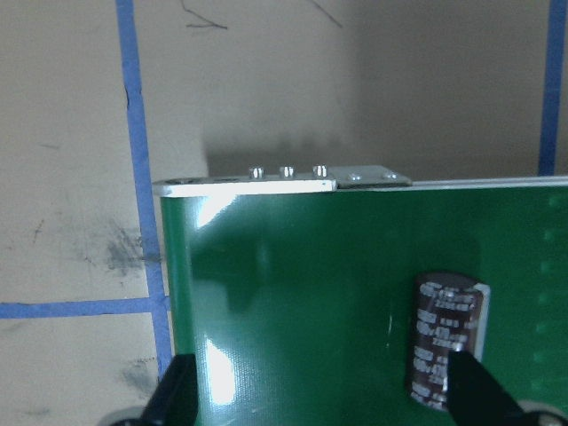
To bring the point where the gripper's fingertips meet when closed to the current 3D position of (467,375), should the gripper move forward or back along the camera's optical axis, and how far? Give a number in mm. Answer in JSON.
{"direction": "back", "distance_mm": 31}

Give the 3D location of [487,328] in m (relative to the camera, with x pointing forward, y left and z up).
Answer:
(0.199, -0.097, -0.057)

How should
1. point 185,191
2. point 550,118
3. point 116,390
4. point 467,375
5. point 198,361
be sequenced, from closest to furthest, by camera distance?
point 467,375, point 185,191, point 198,361, point 550,118, point 116,390

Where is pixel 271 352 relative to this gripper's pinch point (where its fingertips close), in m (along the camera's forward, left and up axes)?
(0.042, 0.020, -0.011)

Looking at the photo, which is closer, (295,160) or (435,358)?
(435,358)

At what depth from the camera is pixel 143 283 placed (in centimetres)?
26.3

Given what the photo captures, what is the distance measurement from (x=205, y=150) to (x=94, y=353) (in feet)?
0.51

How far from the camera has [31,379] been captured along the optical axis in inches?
10.90

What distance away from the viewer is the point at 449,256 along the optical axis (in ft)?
0.63

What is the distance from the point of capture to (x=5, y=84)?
9.40 inches

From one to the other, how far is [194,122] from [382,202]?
0.12 metres

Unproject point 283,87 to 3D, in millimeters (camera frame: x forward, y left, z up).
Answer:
(239, 3, 73)

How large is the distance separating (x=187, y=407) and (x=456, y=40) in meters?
0.23

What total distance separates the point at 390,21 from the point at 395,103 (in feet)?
0.15

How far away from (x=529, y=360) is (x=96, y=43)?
11.30 inches

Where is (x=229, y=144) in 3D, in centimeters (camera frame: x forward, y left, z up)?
(24.5, 3.5, 4.1)

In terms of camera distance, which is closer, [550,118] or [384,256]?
[384,256]

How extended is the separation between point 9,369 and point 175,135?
19.7 centimetres

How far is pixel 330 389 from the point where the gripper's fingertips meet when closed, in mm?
56

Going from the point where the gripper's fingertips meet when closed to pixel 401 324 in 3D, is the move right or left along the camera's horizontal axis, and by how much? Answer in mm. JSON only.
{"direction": "right", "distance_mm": 44}

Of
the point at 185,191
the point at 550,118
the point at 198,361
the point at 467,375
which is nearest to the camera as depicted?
the point at 467,375

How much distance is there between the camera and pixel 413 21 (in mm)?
232

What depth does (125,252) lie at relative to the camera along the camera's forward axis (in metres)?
0.26

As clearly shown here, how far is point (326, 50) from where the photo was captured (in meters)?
0.23

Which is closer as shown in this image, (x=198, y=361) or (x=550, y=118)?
(x=198, y=361)

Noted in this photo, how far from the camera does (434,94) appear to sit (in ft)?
0.79

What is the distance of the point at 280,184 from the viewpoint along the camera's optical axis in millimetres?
182
